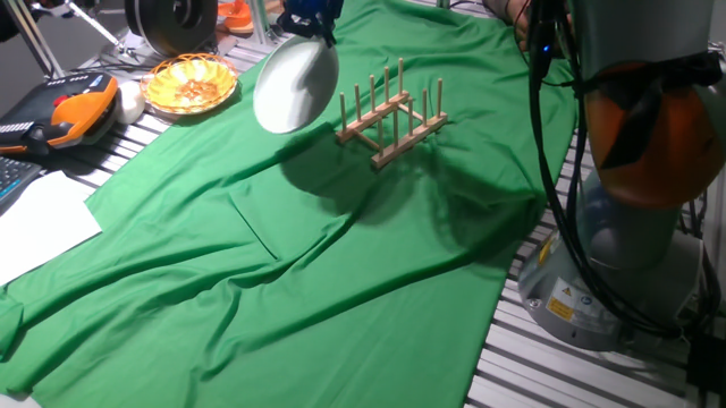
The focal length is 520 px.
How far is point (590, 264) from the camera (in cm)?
67.9
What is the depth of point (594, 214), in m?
0.674
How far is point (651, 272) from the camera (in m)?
0.659
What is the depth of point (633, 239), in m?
0.650
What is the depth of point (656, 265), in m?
0.655
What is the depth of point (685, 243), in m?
0.663
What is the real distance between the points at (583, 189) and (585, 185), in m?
0.007
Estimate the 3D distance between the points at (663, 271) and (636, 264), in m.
0.041
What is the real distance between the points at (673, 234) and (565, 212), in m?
0.129
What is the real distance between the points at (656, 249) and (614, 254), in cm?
4.9
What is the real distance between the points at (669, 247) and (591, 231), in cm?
9.3
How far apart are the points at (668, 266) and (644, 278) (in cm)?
3.3
